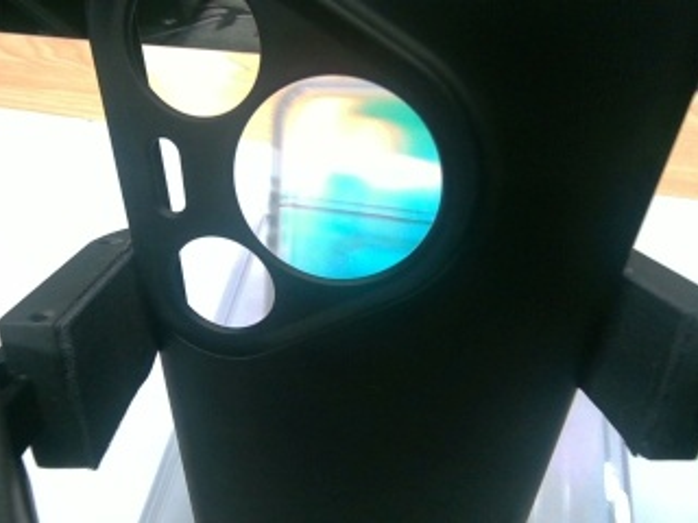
[request] Do you think the spot at [22, 88] or the spot at [86, 155] is closer to the camera? Tell me briefly.
[reply] The spot at [86, 155], it seems.
[request] Do you think the spot at [99, 502] or the spot at [677, 162] is closer to the camera? Tell me briefly.
[reply] The spot at [99, 502], it seems.
[request] Do you think the spot at [53, 160] or the spot at [688, 262] is closer to the camera? Tell me briefly.
[reply] The spot at [688, 262], it seems.
[request] i need the depth for the spot at [57, 212]
In centimeters, please. A rough figure will do. Tell me briefly.
[reply] Around 24 centimeters.
[request] Checking: how far is the spot at [688, 262] from the spot at [677, 162]? In centimeters, please. A rough figure will do. Tell me briefly.
[reply] About 8 centimeters, straight-line.
